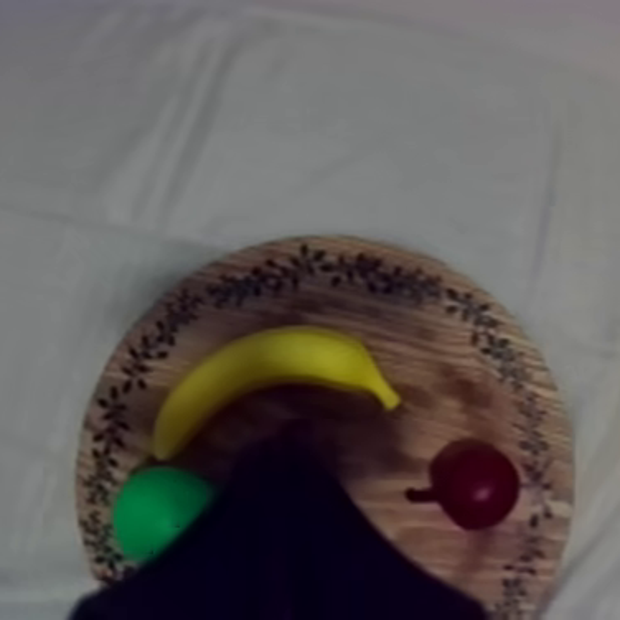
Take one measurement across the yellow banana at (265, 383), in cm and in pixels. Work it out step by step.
Real span: about 12.5 cm
Edge pixels: (162, 406), (373, 360)
Span in the image = sqrt((373 - 162)^2 + (406 - 360)^2) = 216 px
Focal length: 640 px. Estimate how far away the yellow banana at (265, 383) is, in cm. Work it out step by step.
Distance from the camera = focal length * real span / span in the image = 640 * 12.5 / 216 = 37.0 cm
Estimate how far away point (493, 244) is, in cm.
39.8
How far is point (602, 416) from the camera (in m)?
0.371
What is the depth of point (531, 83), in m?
0.421
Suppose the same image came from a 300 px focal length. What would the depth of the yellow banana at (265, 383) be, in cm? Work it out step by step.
Distance from the camera = focal length * real span / span in the image = 300 * 12.5 / 216 = 17.4 cm
